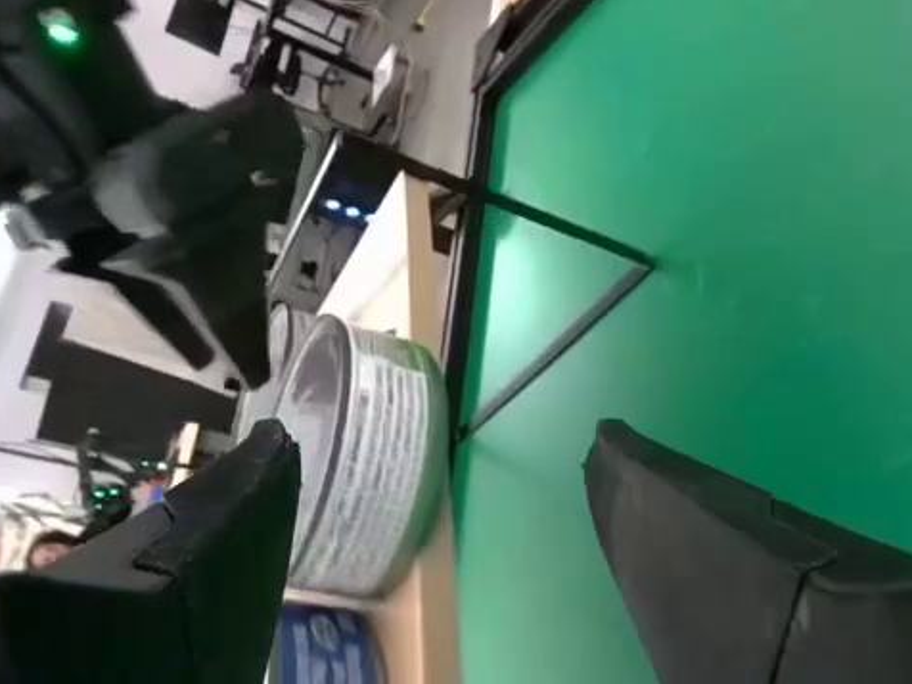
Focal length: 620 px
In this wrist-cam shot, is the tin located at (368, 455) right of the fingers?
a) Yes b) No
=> b
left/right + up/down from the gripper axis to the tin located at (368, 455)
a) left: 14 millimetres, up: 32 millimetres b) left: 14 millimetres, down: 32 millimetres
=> b
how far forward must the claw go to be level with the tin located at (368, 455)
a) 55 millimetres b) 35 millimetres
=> a
